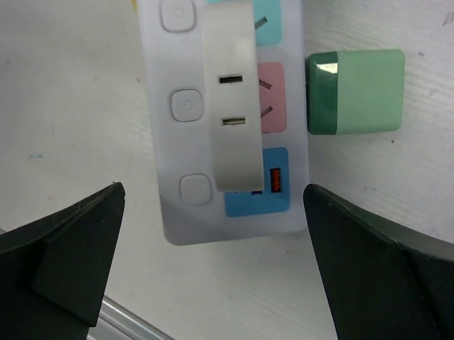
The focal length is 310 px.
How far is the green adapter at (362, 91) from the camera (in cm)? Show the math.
Physical span ≈ 4.5 cm
Edge pixels: (306, 94), (403, 90)
Span in the image = √((403 − 306)² + (94 − 90)²) = 97 px
Depth = focal length × physical span ÷ span in the image = 310 × 4.5 ÷ 97 = 14.4 cm
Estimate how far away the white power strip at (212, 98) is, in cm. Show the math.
Physical span ≈ 7.5 cm
Edge pixels: (149, 102), (305, 93)
Span in the image = √((305 − 149)² + (102 − 93)²) = 156 px
Depth = focal length × physical span ÷ span in the image = 310 × 7.5 ÷ 156 = 14.9 cm
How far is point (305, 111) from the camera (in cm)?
15.4
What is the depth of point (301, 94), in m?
0.151
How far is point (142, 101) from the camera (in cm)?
21.9
